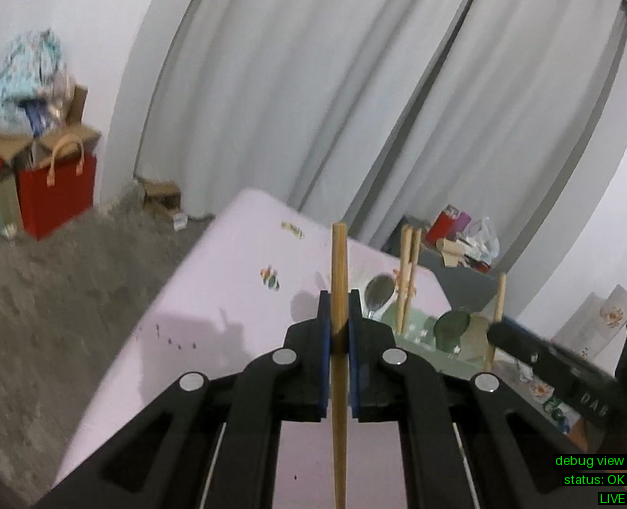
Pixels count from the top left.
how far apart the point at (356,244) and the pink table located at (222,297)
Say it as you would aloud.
Forty-five centimetres.

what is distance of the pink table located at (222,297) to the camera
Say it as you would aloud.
Forty-four centimetres.

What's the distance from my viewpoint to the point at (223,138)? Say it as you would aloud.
One hundred twenty-one centimetres.

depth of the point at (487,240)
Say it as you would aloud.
One hundred forty-three centimetres.

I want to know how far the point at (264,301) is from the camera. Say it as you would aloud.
Forty-seven centimetres.

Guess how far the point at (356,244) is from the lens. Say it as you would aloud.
Seventy-nine centimetres.

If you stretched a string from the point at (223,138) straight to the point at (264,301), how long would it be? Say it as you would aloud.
One hundred centimetres.

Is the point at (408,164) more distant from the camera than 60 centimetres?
Yes.

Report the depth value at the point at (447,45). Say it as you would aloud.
Ninety-one centimetres.

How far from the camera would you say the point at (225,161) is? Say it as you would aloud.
One hundred twenty-seven centimetres.

